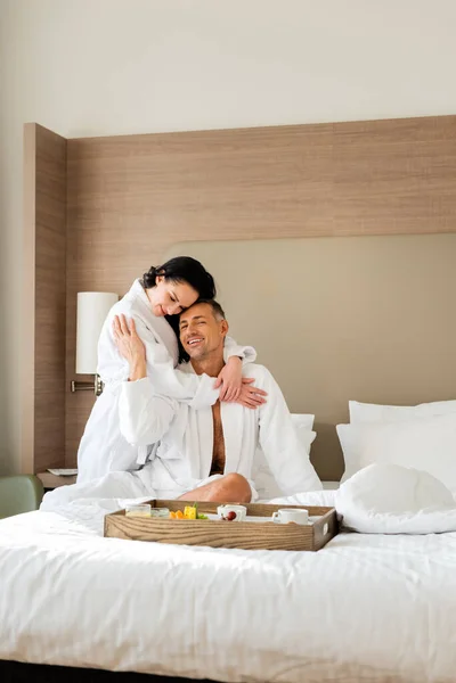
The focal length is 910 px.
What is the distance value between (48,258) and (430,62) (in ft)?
6.64

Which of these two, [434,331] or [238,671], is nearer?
[238,671]

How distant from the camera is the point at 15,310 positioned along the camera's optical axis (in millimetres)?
4641

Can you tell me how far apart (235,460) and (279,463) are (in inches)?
6.3

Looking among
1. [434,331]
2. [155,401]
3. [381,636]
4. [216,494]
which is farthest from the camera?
[434,331]

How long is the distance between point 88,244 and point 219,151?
0.81 m

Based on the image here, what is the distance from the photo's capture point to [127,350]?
3320 millimetres

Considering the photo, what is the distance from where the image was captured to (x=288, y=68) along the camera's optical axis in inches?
172

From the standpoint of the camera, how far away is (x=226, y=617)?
1.76 m

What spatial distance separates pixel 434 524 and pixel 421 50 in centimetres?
267

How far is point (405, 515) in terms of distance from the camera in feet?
7.63

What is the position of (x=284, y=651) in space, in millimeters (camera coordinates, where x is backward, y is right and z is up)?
(-1715, 106, -582)

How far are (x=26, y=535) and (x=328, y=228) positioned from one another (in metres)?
2.49

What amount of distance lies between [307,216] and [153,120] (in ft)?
3.11

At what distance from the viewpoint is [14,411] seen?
15.3 feet

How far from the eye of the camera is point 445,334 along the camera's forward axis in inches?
161

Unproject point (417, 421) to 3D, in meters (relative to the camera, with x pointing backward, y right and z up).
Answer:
(-3.76, 0.78, -0.33)

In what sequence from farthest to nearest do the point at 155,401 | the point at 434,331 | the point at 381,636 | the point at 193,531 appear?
the point at 434,331
the point at 155,401
the point at 193,531
the point at 381,636

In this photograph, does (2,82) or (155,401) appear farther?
(2,82)

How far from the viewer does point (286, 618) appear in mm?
1736

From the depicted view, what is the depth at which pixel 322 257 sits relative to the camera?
4.25 meters

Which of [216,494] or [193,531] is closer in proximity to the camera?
[193,531]

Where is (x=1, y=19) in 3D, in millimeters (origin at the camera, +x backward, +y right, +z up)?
(-4770, -1180, 1679)
